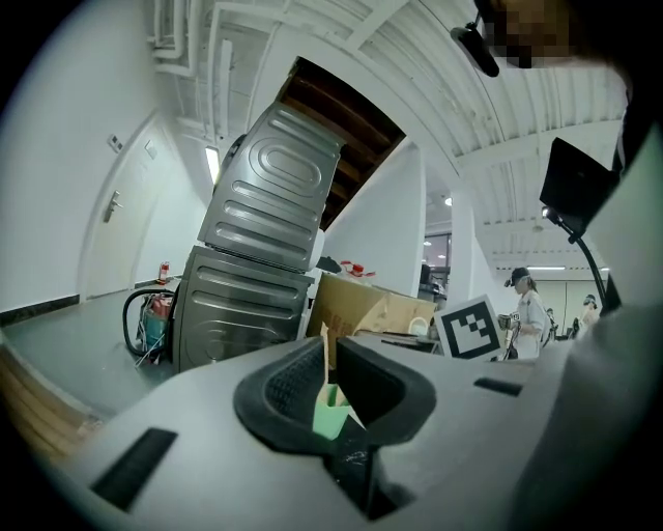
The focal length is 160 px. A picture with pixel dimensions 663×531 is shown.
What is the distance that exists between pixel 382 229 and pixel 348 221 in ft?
2.29

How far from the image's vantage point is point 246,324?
557mm

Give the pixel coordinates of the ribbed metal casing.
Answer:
(263, 240)

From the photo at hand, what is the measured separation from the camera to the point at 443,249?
156.48 inches

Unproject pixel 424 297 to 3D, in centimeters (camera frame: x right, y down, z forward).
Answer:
(89.0, 32.3, 134.8)

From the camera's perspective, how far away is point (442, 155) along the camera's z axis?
1236mm

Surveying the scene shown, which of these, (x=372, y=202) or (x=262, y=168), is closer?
(x=262, y=168)

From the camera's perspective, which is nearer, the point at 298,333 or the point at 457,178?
the point at 298,333

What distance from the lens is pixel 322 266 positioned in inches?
57.55

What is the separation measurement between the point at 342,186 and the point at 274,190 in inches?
58.08

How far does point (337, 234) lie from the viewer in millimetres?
2262

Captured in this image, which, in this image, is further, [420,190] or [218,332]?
[420,190]

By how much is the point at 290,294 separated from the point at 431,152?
1.89 metres

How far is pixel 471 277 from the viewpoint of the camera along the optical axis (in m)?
1.36

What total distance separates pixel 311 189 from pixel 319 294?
0.64 metres

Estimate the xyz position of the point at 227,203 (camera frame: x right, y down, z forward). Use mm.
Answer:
(-400, -231, 520)

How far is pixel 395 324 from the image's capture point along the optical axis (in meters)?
0.63

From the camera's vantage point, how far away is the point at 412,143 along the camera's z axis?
4.555 ft
